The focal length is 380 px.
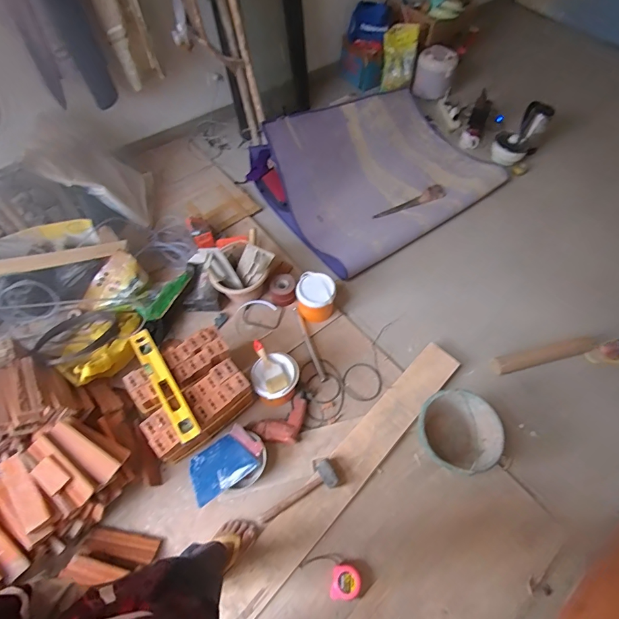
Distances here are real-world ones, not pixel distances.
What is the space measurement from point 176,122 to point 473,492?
7.872 feet

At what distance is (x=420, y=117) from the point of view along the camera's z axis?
237.8cm

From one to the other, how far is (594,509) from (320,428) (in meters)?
0.97

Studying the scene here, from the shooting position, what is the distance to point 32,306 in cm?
153.9

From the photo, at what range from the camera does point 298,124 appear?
1.99 metres

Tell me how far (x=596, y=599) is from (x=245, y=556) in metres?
1.02

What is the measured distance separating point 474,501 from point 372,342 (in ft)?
2.25

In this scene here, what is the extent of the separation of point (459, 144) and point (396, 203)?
27.04 inches

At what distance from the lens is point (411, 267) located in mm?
1886

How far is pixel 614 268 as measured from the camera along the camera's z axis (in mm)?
1804

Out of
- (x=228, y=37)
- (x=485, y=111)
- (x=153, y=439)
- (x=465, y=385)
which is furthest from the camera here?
(x=485, y=111)

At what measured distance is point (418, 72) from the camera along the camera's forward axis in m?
2.44

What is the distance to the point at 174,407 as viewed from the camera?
1.25m

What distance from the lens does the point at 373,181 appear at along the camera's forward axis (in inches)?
81.22

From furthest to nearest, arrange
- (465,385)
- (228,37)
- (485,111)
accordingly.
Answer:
(485,111) → (228,37) → (465,385)

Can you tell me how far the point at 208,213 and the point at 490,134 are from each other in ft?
5.67

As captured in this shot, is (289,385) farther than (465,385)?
No

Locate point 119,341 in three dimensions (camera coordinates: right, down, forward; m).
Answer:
(-0.715, 0.118, 1.465)

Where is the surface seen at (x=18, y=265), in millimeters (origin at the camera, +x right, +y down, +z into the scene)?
(-1158, -175, 1542)

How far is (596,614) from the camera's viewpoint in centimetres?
105.3

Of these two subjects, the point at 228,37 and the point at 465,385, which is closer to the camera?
the point at 465,385

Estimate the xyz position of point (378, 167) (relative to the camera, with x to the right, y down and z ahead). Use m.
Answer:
(0.388, -0.802, 2.117)
